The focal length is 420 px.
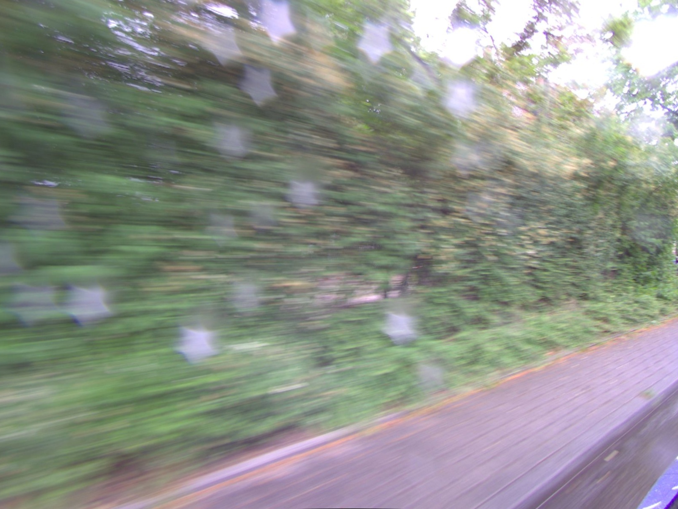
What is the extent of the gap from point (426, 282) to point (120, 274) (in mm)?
3348

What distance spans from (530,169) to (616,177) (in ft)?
5.95

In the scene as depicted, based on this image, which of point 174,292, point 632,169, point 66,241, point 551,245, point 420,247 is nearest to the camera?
point 66,241

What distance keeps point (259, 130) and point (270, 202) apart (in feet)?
1.67

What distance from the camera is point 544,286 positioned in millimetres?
6572

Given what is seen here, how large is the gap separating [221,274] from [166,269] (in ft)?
1.27

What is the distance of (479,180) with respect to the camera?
5042mm

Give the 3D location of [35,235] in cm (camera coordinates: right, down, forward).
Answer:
(-167, -10, 237)

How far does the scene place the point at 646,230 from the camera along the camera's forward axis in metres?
9.40

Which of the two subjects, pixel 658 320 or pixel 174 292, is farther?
pixel 658 320

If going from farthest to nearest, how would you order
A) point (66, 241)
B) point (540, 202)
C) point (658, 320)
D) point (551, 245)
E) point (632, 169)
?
1. point (658, 320)
2. point (632, 169)
3. point (551, 245)
4. point (540, 202)
5. point (66, 241)

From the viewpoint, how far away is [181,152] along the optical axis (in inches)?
111

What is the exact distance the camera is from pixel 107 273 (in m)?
2.57

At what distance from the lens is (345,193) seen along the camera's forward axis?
12.3 ft

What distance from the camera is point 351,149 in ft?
12.0

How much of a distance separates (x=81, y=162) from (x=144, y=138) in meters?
0.38

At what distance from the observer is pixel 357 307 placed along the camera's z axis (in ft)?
31.4

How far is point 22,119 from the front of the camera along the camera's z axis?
2.28 m

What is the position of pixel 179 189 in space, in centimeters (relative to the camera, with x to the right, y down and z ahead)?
(-104, -41, 278)

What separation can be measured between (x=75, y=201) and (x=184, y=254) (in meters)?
0.70

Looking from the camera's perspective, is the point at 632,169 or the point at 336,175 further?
the point at 632,169

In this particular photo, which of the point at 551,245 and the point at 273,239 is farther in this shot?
the point at 551,245

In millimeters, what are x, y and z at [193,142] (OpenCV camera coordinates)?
(-968, -719, 2837)
